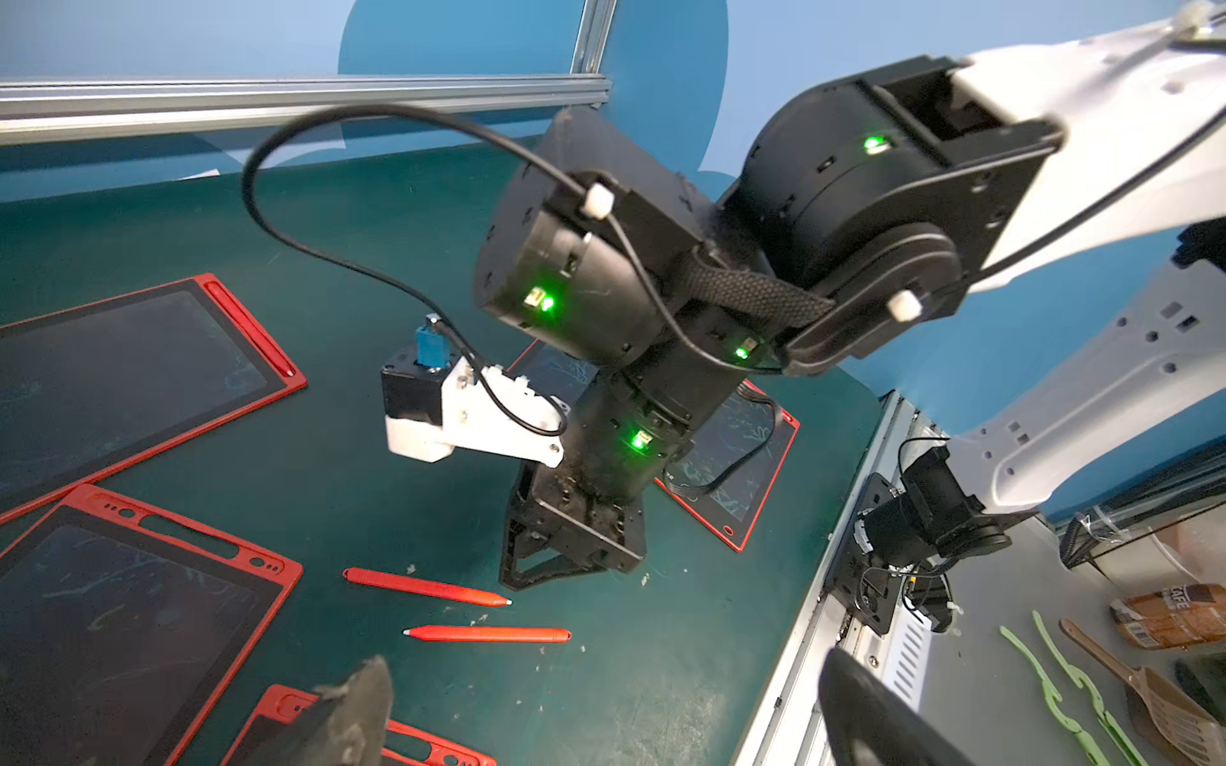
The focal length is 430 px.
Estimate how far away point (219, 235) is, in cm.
40.3
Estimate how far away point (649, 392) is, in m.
0.18
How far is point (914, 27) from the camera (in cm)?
49.4
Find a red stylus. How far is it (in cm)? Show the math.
Position in the image: (402, 583)
Endpoints: (342, 573), (510, 603)
Size in pixels = sqrt((510 - 342)^2 + (603 - 573)^2) = 171 px
Actual size ≈ 11.6 cm
Distance from the camera = focal length * actual size / size in pixels = 430 * 11.6 / 171 = 29.2 cm
